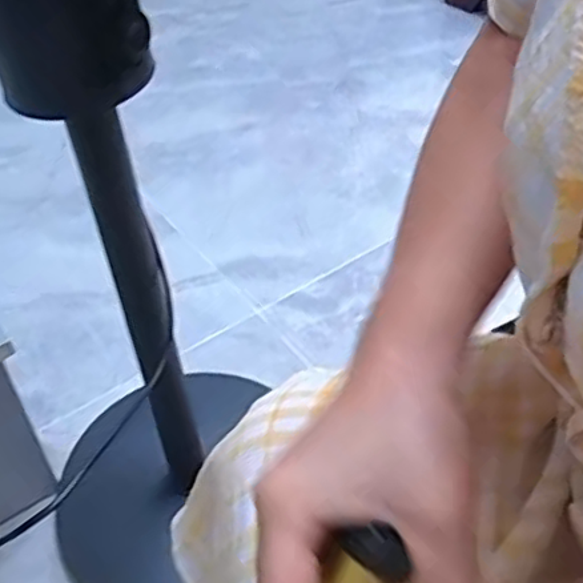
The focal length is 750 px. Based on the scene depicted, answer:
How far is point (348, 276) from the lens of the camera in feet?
3.35

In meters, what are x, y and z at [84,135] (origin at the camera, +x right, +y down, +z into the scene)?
(-0.132, -0.100, 0.465)

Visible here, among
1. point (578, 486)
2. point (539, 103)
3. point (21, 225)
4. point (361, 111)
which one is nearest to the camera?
point (539, 103)

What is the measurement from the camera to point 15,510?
80.1cm

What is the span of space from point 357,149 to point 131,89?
2.633ft

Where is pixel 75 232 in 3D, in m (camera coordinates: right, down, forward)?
(-0.332, -0.090, 1.130)

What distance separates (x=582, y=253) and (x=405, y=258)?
158 mm

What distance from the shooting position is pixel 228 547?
401 mm

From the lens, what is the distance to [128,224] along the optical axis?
0.55 meters

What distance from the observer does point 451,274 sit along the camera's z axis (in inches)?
12.65

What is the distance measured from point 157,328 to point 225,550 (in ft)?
0.79

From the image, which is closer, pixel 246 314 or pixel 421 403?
pixel 421 403

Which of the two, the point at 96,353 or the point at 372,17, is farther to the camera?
the point at 372,17

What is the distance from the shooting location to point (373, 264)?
1.03 m

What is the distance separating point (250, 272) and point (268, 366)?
162mm

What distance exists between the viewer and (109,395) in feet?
2.95

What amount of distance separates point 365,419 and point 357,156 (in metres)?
0.95

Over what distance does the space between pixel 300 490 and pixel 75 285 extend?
81.7 centimetres

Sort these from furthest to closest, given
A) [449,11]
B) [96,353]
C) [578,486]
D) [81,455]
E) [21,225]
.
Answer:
[449,11], [21,225], [96,353], [81,455], [578,486]

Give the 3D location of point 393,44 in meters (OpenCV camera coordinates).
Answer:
(0.198, -0.480, 1.451)

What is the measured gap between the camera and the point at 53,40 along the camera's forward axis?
1.396ft

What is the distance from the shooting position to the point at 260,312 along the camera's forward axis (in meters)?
0.99

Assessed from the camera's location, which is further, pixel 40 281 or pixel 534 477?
pixel 40 281
